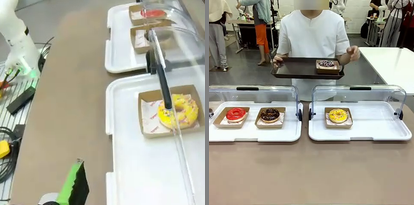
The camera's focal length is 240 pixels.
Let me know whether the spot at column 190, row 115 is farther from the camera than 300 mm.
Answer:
yes
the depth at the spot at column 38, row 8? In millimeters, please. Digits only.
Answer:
3742
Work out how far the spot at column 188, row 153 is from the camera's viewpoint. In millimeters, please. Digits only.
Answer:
475
